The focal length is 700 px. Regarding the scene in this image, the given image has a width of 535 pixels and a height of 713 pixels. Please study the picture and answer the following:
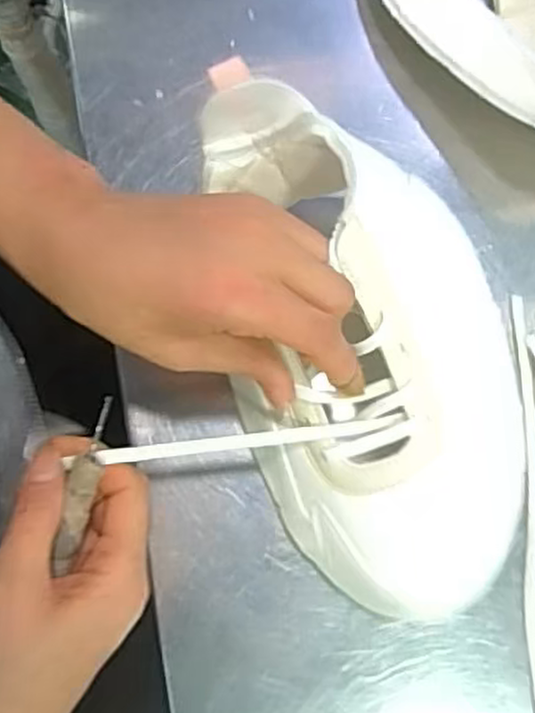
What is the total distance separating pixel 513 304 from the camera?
39.5cm

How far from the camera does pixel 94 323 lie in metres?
0.286

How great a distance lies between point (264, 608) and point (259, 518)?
4.2 centimetres

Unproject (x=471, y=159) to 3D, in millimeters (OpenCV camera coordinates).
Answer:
(128, -123, 416)

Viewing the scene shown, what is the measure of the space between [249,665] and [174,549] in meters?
0.065

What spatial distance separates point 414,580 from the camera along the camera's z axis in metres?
0.330

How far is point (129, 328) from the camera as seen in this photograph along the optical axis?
0.282 m

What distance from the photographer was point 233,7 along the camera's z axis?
0.417 meters

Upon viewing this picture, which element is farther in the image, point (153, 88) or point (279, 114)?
point (153, 88)

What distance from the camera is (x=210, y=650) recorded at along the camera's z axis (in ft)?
1.220

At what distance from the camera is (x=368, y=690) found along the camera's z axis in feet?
1.192

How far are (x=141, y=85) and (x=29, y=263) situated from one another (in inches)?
7.23

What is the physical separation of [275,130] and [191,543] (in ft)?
0.698

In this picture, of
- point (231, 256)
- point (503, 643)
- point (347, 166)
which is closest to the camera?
point (231, 256)

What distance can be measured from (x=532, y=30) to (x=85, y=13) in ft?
0.947

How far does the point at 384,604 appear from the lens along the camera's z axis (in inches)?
13.25

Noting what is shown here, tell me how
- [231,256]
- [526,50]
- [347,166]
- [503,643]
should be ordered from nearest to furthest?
[231,256] → [347,166] → [503,643] → [526,50]

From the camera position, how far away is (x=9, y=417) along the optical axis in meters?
0.430

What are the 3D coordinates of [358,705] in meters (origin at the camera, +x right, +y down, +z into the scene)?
(0.045, 0.162, 0.363)

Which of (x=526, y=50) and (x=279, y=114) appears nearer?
(x=279, y=114)

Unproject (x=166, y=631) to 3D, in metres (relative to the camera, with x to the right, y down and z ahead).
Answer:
(-0.047, 0.130, 0.373)

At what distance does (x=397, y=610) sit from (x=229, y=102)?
0.242m
